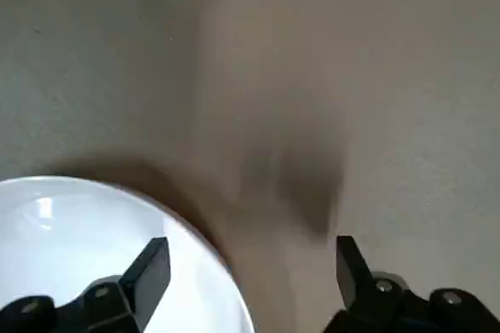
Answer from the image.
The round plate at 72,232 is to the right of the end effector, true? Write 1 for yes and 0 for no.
0
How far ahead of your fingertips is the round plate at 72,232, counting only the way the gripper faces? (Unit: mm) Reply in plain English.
Looking down the gripper's axis, the fingertips are behind the round plate at 72,232 by 15 mm.
